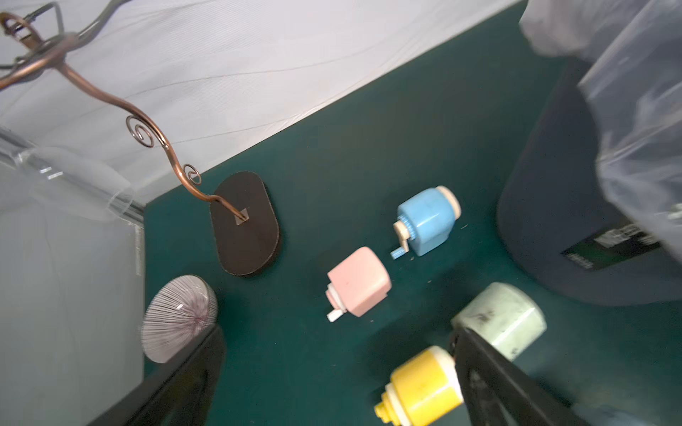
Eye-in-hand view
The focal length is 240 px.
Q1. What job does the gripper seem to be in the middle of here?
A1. Picking up small colourful objects

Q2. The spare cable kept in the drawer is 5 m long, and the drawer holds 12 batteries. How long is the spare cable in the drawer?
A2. 5 m

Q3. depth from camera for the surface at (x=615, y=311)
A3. around 27.8 centimetres

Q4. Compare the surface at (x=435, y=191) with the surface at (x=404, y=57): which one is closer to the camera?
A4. the surface at (x=435, y=191)

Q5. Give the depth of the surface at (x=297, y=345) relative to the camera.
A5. around 34.6 centimetres

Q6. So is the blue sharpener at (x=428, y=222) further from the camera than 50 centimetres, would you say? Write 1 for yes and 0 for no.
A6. 0

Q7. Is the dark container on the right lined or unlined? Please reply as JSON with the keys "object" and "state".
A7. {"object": "dark container", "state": "lined"}

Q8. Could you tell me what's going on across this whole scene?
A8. A gripper is held over a dark green surface scattered with small pastel objects in pink, blue, yellow and pale green. A curly copper-coloured stand with a dark oval base is on the left, near a round ribbed object. On the right is a dark container with a translucent plastic bag over its rim.

